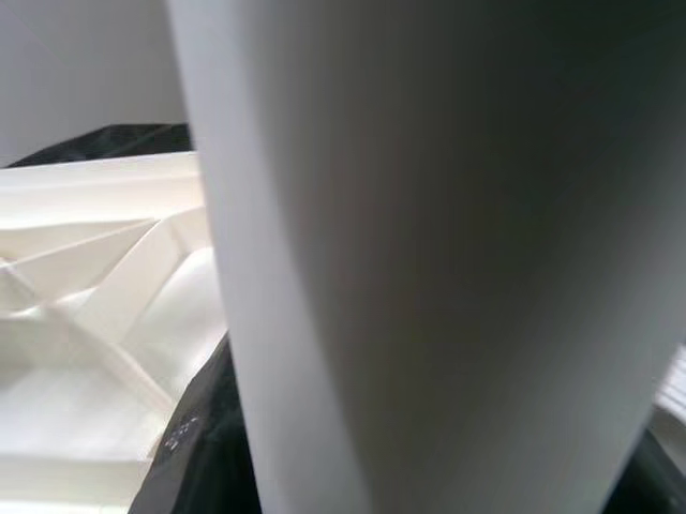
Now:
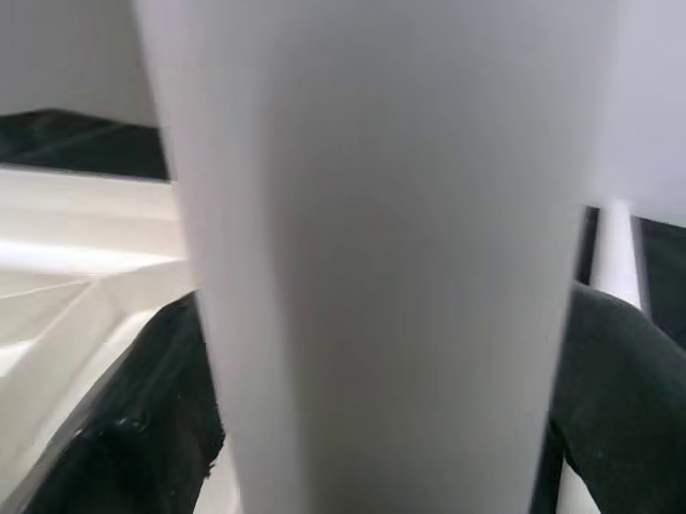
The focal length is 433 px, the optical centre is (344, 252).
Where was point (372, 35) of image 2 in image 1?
out of view
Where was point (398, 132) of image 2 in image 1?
out of view
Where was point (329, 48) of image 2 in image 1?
out of view
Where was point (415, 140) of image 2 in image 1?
out of view
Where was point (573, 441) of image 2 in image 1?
on the gripper
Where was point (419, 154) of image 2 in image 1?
out of view
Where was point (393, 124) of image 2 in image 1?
out of view
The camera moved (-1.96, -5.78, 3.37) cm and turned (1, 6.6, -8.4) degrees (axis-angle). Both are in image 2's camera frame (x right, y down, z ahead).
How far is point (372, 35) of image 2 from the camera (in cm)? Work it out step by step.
Same point in image 1: out of view, so can't triangulate
Estimated depth ≈ 4.0 cm
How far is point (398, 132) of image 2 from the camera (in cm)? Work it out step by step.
Same point in image 1: out of view, so can't triangulate
Estimated depth ≈ 4.3 cm
